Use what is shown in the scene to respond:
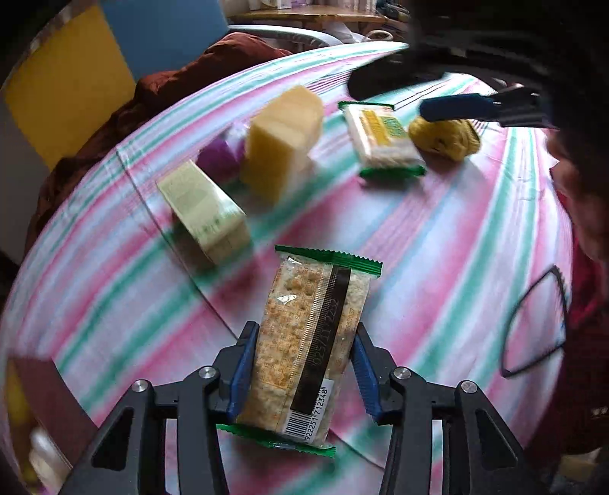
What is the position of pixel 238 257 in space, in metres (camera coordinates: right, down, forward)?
(-0.041, -0.006, 0.143)

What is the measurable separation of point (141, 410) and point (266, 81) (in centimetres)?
33.8

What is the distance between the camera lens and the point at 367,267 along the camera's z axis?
0.124 m

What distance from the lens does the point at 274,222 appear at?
6.03 inches

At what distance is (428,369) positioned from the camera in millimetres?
117

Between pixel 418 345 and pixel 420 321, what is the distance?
15 mm

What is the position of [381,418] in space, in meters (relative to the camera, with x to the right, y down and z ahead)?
(0.026, 0.050, 0.063)

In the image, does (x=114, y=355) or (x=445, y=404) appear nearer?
(x=445, y=404)

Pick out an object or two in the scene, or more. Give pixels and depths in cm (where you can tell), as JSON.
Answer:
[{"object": "clear cracker packet", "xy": [308, 350]}, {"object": "striped tablecloth", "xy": [438, 244], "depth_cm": 14.9}]

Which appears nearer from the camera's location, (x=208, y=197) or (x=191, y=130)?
(x=208, y=197)

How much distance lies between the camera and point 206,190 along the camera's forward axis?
127 millimetres

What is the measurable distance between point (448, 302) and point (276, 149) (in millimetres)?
141

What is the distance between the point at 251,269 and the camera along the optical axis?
0.141 metres

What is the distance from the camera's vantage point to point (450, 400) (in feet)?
0.205

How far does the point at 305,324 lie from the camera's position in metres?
0.106

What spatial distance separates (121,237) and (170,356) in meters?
0.109

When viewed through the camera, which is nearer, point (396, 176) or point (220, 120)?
point (396, 176)

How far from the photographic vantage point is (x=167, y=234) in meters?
0.149
